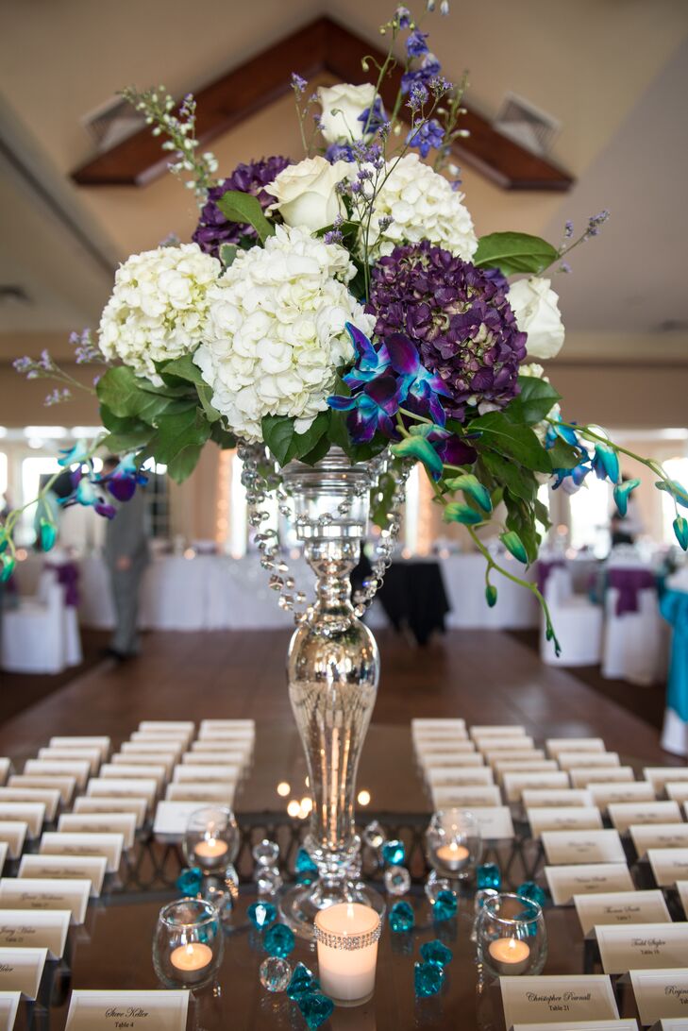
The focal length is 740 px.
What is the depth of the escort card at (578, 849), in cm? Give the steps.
Edge pixels: (542, 848), (622, 845)
Physical size ≈ 10.9 cm
Apparent size = √((622 − 542)² + (848 − 845)²) = 80 px
Distance = focal length × physical size / apparent size = 740 × 10.9 / 80 = 100.8 cm
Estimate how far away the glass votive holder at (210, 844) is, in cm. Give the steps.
Edge pixels: (211, 805), (211, 874)
Physical size ≈ 9.4 cm
Apparent size = 874 − 805 = 69 px
Distance = focal length × physical size / apparent size = 740 × 9.4 / 69 = 100.8 cm
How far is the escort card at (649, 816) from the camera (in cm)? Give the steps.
Edge pixels: (610, 821), (679, 806)
Physical size ≈ 10.3 cm
Apparent size = √((679 − 610)² + (821 − 806)²) = 71 px
Distance = focal length × physical size / apparent size = 740 × 10.3 / 71 = 107.4 cm
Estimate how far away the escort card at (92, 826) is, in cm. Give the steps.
Edge pixels: (59, 816), (134, 838)
Physical size ≈ 11.2 cm
Apparent size = √((134 − 59)² + (838 − 816)²) = 78 px
Distance = focal length × physical size / apparent size = 740 × 11.2 / 78 = 106.3 cm
